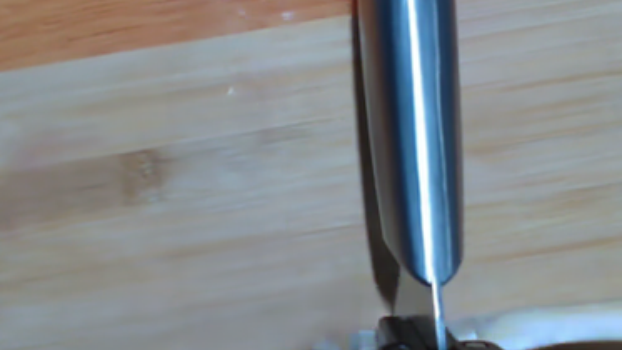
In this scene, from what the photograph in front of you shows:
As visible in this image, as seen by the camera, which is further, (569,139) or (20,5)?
(20,5)

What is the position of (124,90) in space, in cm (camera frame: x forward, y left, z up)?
(26.2, 6.6, 3.0)

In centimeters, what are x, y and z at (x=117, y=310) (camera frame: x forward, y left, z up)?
(25.2, 6.5, -4.6)

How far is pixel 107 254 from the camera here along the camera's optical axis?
255 millimetres

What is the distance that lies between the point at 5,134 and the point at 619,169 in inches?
8.30

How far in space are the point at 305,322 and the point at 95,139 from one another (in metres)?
0.10

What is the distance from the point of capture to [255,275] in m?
0.25

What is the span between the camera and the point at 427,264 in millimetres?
173

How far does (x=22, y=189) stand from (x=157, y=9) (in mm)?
84

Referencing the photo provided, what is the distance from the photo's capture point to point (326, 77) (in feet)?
0.86

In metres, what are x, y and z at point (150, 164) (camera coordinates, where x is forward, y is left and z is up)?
(0.259, 0.055, 0.004)

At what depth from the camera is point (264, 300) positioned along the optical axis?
0.25m

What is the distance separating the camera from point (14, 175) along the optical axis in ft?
0.85

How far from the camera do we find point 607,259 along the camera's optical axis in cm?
25.6

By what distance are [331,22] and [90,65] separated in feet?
0.28

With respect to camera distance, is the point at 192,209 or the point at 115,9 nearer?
the point at 192,209

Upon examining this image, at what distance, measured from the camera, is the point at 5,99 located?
261 millimetres

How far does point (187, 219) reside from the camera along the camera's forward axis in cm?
25.7

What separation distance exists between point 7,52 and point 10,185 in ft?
0.19

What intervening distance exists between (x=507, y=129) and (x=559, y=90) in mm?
22

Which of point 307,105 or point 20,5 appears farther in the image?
point 20,5
